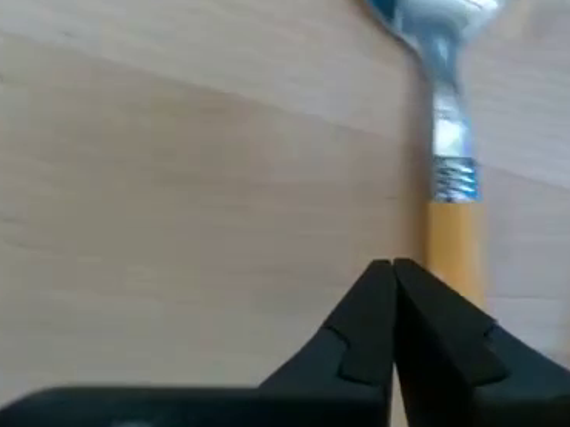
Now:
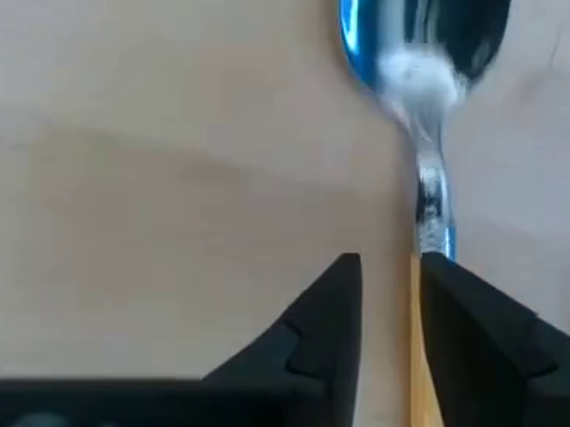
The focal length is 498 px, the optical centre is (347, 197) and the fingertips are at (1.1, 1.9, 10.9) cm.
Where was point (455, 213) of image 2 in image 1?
[474, 156]
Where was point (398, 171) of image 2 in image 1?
[412, 107]
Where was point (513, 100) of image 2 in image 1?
[527, 31]
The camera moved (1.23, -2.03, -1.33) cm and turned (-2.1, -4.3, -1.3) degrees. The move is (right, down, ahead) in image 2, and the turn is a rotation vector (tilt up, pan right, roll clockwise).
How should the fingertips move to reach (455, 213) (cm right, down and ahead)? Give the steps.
Same point in image 1: (474, 156)
Lens distortion: small
Corrected for the turn = (474, 156) rotated by (2.1, 4.3, 1.3) degrees = (516, 140)
Disparity in y = 140 − 213 = -73 px
Pixels from centre = 140 − 197 = -57 px
Depth = (focal length × move down − pixels from centre × move ahead) / disparity = (498 × (-2.03) − (-57) × (-1.33)) / (-73) = (-1010.94 − 75.81) / (-73) = -1086.75 / (-73) = 14.9 cm
Right of the camera = (x − centre x) × depth / focal length = (455 − 347) × 14.9 / 498 = 3.2 cm
Down from the camera = (y − centre y) × depth / focal length = (213 − 197) × 14.9 / 498 = 0.5 cm
From the fingertips = (right, down, depth) − fingertips = (3.2, 0.5, 14.9) − (1.1, 1.9, 10.9) = (2.1, -1.4, 4.0) cm
Between the fingers? no
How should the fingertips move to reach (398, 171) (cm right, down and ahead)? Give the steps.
Same point in image 1: (412, 107)
Lens distortion: small
Corrected for the turn = (412, 107) rotated by (2.1, 4.3, 1.3) degrees = (453, 89)
Disparity in y = 89 − 171 = -82 px
Pixels from centre = 89 − 197 = -108 px
Depth = (focal length × move down − pixels from centre × move ahead) / disparity = (498 × (-2.03) − (-108) × (-1.33)) / (-82) = (-1010.94 − 143.64) / (-82) = -1154.58 / (-82) = 14.1 cm
Right of the camera = (x − centre x) × depth / focal length = (398 − 347) × 14.1 / 498 = 1.4 cm
Down from the camera = (y − centre y) × depth / focal length = (171 − 197) × 14.1 / 498 = -0.7 cm
From the fingertips = (right, down, depth) − fingertips = (1.4, -0.7, 14.1) − (1.1, 1.9, 10.9) = (0.3, -2.6, 3.2) cm
Between the fingers? no
